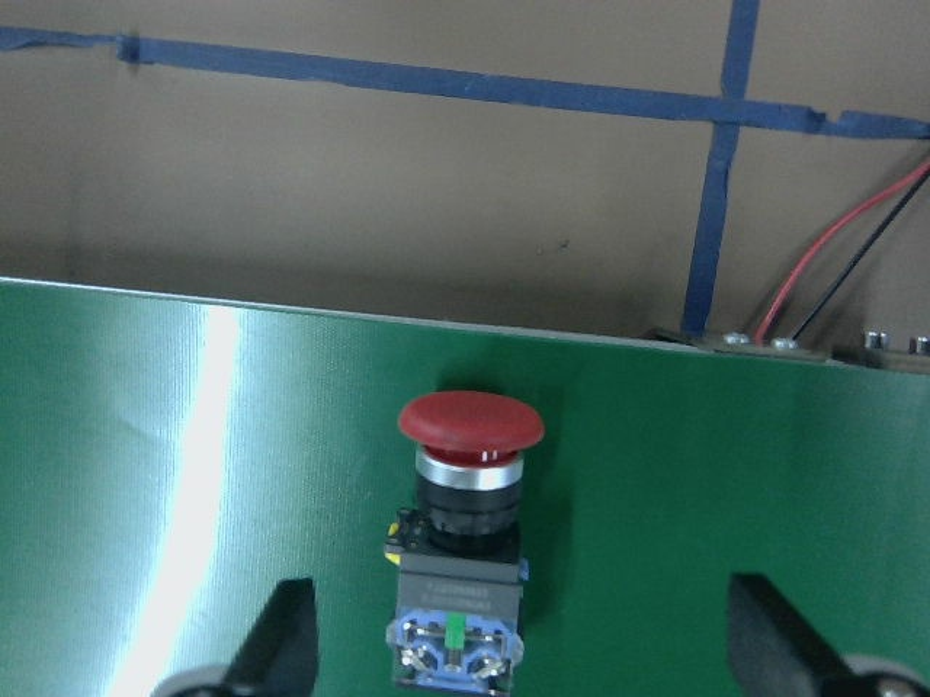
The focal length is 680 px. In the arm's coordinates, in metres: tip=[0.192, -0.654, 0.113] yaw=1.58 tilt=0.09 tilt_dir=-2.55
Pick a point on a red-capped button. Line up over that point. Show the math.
Red-capped button: at (457, 421)
Going straight down, the gripper lands at: (516, 561)
Offset right in the image ~ -0.016 m
Offset up in the image ~ 0.038 m
Image right, in the arm's axes = (cos(yaw), sin(yaw)) = (cos(1.58), sin(1.58)) = (-0.009, 1.000)
Image up, in the arm's axes = (-sin(yaw), cos(yaw)) = (-1.000, -0.009)
Move = offset right * image right + offset up * image up = -0.016 * (-0.009, 1.000) + 0.038 * (-1.000, -0.009) = (-0.038, -0.016) m
Goal = tip + move = (0.192, -0.654) + (-0.038, -0.016) = (0.154, -0.670) m
Length of the move = sqrt((-0.038)**2 + (-0.016)**2) = 0.041 m
Lined up already (within 0.02 m)? 0.041 >= 0.02, so no
